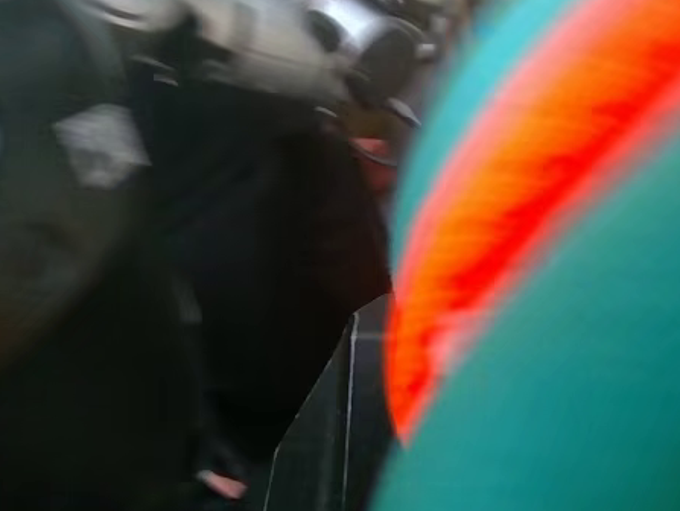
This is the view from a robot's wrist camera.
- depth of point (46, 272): 20.9 centimetres.
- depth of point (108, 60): 23.6 centimetres.
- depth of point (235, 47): 31.8 centimetres.
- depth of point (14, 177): 20.3 centimetres.
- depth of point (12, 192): 20.2 centimetres.
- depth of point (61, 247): 21.4 centimetres.
